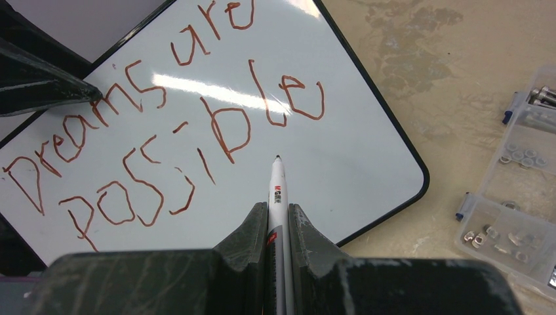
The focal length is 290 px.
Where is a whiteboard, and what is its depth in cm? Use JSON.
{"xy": [136, 173], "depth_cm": 30.0}
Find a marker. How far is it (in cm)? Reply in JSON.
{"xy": [275, 254], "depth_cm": 8.0}
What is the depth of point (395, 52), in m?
0.380
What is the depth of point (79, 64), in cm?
27.8
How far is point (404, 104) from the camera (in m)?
0.350
